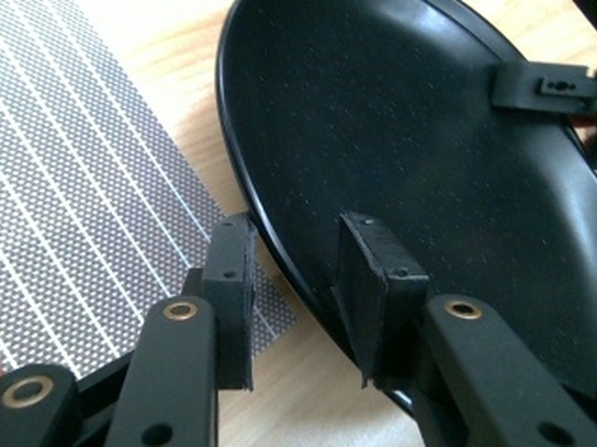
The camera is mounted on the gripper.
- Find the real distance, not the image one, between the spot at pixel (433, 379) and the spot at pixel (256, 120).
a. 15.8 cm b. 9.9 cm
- b
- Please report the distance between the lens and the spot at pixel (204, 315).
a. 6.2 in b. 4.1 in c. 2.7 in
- c
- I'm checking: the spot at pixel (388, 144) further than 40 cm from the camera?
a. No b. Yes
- a
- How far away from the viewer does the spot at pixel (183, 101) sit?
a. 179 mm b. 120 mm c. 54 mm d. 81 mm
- a
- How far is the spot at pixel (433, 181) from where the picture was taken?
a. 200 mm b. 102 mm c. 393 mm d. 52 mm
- a
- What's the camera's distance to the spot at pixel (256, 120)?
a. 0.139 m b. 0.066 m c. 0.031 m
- a
